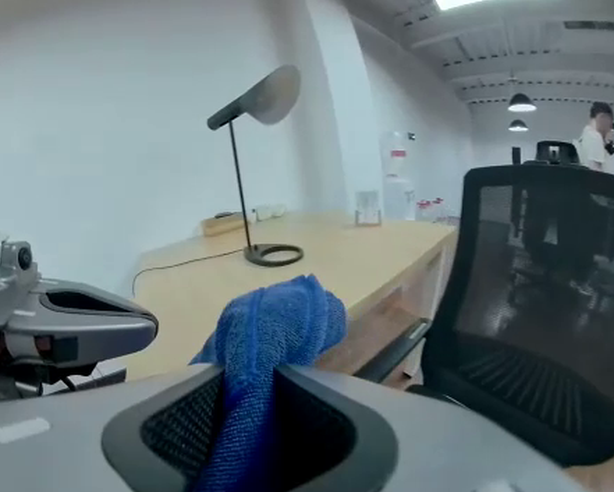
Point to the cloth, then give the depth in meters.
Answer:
(263, 325), 0.106 meters

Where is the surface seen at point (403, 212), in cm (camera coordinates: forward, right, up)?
(201.5, 92.7, 32.1)

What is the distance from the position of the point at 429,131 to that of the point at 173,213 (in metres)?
3.653

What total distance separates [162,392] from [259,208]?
124.1 centimetres

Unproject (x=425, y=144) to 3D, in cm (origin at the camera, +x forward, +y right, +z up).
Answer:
(287.9, 177.4, 146.9)

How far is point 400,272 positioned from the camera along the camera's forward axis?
46.6 cm

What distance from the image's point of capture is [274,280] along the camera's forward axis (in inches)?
18.79

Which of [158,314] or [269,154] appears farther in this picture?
[269,154]

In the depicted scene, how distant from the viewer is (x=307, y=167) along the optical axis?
5.059 ft

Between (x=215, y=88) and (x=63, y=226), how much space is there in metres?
1.147

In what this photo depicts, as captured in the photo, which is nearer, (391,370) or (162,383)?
(162,383)

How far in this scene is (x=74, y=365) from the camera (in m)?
0.070

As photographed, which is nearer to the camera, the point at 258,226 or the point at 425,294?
the point at 425,294

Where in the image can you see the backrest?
[565, 283]

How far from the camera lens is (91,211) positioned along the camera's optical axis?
2.266 feet

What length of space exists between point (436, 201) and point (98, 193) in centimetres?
365.3

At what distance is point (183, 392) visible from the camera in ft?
0.182

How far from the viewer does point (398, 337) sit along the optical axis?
41.4cm

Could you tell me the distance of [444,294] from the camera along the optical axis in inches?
16.45
